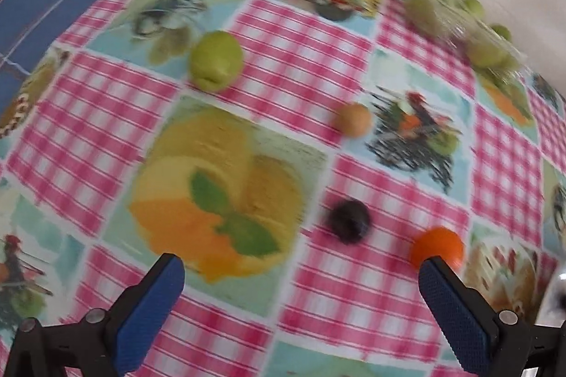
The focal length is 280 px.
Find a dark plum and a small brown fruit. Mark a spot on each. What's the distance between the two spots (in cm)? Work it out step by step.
Dark plum: at (350, 220), depth ≈ 15.3 cm
Small brown fruit: at (353, 121), depth ≈ 18.1 cm
Difference in the image plane ≈ 6.1 cm
Depth difference = 18.1 - 15.3 = 2.8 cm
Distance = √(difference in the image plane² + depth difference²) = √(6.1² + 2.8²) = 6.7 cm
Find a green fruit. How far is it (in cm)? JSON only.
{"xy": [215, 66], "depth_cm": 16.3}
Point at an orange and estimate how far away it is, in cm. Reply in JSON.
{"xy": [437, 247], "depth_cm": 14.9}
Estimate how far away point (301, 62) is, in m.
0.21
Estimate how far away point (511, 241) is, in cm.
19.9
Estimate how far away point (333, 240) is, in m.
0.17
